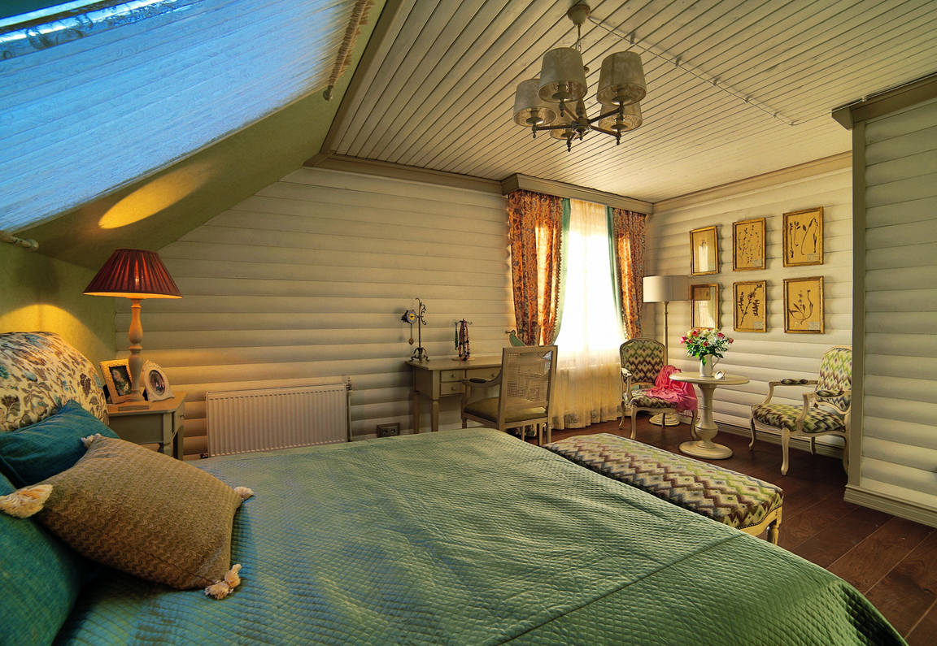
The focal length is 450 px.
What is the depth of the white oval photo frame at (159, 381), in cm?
265.8
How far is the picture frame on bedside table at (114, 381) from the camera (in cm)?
256.2
